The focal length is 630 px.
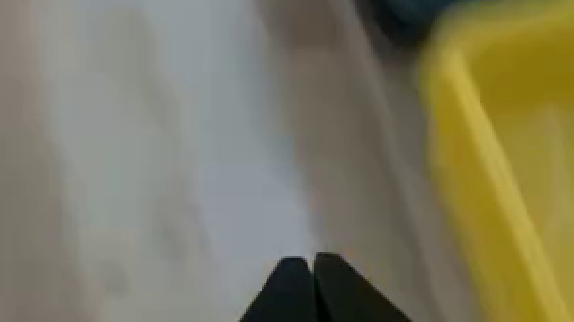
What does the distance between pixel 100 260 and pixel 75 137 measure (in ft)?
0.162

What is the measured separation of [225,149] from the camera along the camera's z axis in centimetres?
24.5

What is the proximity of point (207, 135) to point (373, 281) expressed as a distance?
3.31 inches

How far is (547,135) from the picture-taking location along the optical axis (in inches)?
8.20

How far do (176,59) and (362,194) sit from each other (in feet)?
0.298

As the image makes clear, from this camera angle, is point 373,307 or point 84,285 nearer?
point 373,307

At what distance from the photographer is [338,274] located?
0.099 metres

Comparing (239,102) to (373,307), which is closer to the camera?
(373,307)

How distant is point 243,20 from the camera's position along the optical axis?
259mm

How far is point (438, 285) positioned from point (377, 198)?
0.128 ft

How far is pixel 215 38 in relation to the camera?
0.256m

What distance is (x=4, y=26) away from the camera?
25.2cm

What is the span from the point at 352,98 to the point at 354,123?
0.010 m

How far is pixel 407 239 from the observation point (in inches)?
9.50

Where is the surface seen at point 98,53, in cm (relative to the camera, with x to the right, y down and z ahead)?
(-7.6, -4.3, 25.2)

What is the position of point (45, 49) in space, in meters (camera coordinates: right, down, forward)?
(-0.098, -0.045, 0.251)

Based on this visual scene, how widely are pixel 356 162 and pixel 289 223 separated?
35 mm

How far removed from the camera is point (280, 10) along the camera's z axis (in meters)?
0.261

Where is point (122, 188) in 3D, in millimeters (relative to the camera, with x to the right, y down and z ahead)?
(-64, 11, 239)

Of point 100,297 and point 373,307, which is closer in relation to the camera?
point 373,307

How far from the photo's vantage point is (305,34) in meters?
0.259
